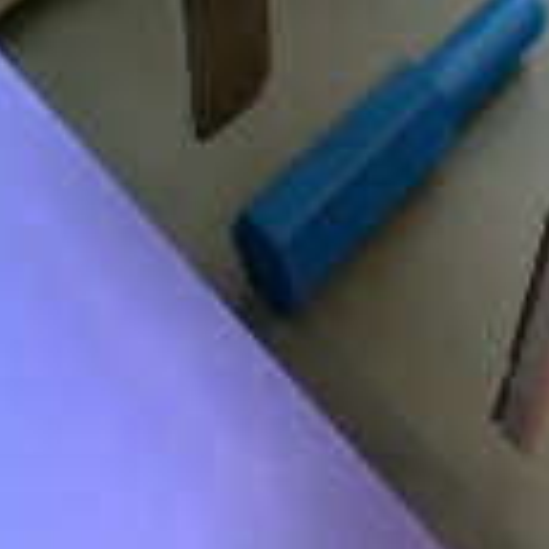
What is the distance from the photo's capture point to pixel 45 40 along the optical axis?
23.5 cm

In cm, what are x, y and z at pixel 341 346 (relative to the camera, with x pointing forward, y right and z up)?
(17.3, 1.6, -1.3)

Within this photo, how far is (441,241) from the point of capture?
18.7 cm

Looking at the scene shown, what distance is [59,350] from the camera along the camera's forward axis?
10.9cm

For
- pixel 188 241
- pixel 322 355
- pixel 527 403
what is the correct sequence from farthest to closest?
pixel 188 241
pixel 322 355
pixel 527 403

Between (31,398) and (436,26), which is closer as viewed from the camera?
(31,398)

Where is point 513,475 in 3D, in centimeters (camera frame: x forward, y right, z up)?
(15.4, 5.1, -3.2)

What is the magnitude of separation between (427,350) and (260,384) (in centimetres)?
7.6

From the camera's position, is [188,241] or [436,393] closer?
[436,393]

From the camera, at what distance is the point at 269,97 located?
0.216 m

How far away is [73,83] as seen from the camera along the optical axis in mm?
225

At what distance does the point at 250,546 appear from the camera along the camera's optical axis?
92 millimetres

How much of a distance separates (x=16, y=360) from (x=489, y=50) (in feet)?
0.457

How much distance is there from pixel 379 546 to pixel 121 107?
0.152 m

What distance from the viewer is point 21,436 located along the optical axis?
10.2cm

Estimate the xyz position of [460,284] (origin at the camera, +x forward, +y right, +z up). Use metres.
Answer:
(0.179, 0.045, -0.002)

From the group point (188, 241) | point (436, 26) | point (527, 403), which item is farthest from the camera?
point (436, 26)

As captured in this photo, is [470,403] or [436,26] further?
[436,26]

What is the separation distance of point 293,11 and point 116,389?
15.1 centimetres

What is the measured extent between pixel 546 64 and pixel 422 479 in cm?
11.0

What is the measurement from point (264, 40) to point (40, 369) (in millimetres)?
89

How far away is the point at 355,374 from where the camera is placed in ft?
0.553

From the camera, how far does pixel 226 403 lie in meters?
0.103
